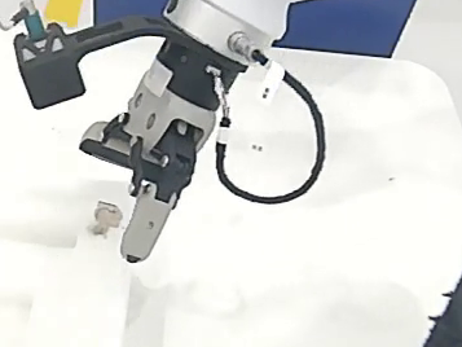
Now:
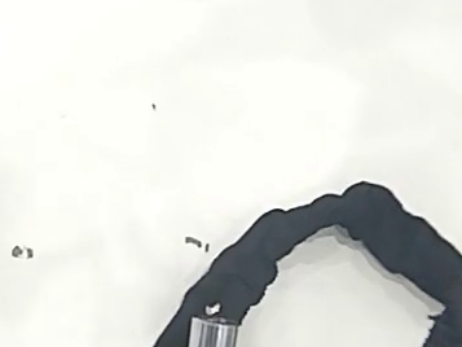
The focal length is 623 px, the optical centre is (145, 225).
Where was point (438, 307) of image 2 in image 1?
out of view
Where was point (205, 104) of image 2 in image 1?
out of view
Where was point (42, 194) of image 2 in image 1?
out of view
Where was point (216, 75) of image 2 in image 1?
out of view
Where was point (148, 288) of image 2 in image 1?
out of view
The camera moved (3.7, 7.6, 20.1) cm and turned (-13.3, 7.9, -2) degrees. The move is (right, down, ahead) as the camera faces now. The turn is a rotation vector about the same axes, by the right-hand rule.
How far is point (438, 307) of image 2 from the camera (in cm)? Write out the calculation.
Match in image 1: out of view, so can't triangulate
Depth ≈ 30.4 cm
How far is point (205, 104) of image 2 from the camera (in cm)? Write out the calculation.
Match in image 1: out of view, so can't triangulate
Depth ≈ 32.8 cm
